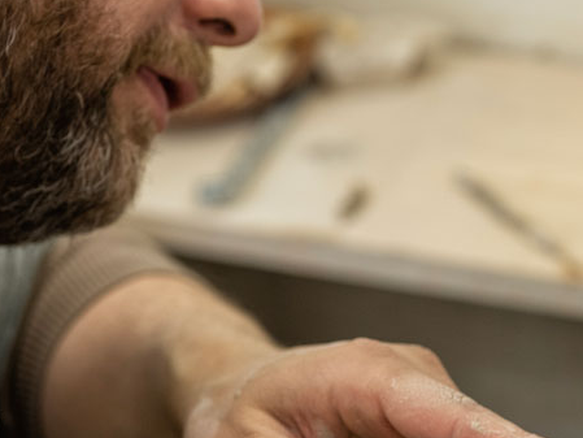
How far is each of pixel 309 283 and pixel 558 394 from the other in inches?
14.4

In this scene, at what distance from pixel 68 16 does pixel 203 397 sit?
0.31m

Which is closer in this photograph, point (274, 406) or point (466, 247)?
point (274, 406)

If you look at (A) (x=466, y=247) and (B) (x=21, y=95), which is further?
(A) (x=466, y=247)

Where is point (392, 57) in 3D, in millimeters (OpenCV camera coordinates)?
(139, -219, 2218)

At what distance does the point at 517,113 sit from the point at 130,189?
1.04 meters

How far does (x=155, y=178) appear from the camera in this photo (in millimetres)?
2094

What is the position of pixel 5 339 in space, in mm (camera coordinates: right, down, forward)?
(-249, 106, 1444)

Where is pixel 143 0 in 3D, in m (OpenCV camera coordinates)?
(-0.10, -0.14, 1.08)

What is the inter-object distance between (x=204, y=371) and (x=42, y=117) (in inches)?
10.9

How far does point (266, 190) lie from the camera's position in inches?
80.0

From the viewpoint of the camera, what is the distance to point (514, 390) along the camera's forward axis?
82.6 inches

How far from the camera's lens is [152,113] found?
3.79ft

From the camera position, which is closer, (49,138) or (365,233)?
(49,138)

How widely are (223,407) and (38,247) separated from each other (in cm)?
36

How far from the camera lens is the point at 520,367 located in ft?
6.79

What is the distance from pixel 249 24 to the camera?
3.79 feet

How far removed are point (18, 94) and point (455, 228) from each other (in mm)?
922

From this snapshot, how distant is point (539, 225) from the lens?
6.12 ft

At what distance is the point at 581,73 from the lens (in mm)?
2200

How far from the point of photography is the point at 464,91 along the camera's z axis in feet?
7.19
